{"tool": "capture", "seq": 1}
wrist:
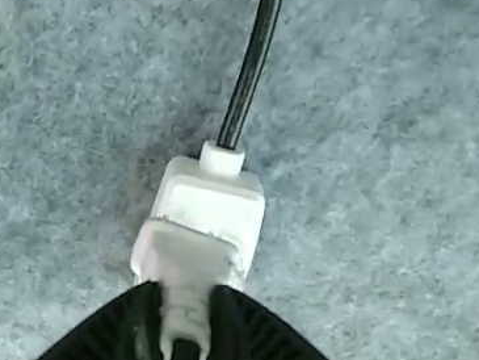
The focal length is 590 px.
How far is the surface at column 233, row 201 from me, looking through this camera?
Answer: 15.4 centimeters.
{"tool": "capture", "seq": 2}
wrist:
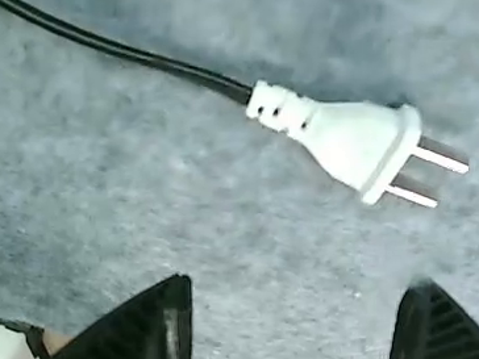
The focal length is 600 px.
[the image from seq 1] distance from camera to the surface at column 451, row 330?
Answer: Approximately 24.3 centimeters.
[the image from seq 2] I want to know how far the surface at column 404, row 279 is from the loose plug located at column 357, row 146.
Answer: They're about 5.9 centimeters apart.
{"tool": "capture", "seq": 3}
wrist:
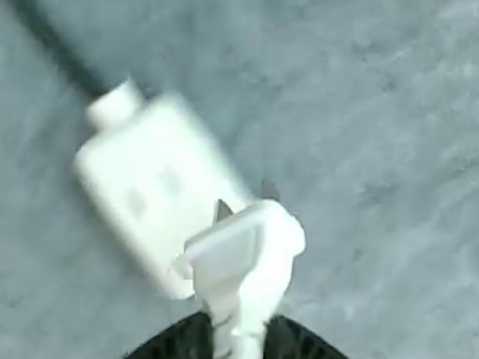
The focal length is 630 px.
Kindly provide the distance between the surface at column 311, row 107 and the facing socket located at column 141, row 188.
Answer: Around 5.3 centimeters, point to point.
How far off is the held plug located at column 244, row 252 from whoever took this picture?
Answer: Depth: 12.2 centimeters.
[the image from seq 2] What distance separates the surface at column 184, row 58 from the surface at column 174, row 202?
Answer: My estimate is 4.6 centimeters.
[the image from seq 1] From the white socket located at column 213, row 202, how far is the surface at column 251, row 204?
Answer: I get 1.0 centimeters.
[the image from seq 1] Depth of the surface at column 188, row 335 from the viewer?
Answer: 11.7 centimeters.
